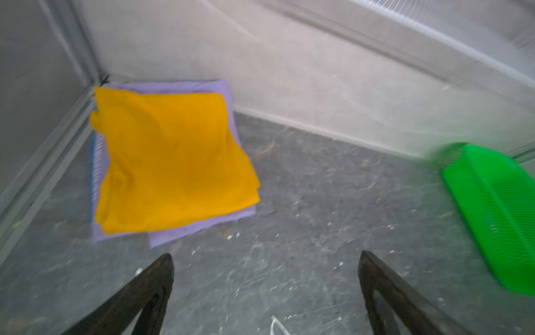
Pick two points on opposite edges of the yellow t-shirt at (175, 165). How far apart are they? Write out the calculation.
Actual size ~ 20.9 cm
Edges: (172, 94), (179, 226)
Size in the image = sqrt((179 - 172)**2 + (226 - 94)**2) = 132 px
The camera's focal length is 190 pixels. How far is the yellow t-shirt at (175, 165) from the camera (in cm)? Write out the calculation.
Depth = focal length * actual size / size in the image = 190 * 20.9 / 132 = 30.1 cm
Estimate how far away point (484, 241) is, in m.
0.475
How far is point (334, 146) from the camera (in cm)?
50.7
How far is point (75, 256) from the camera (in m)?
0.249
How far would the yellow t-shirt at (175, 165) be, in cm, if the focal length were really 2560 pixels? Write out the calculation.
Depth = focal length * actual size / size in the image = 2560 * 20.9 / 132 = 405.3 cm
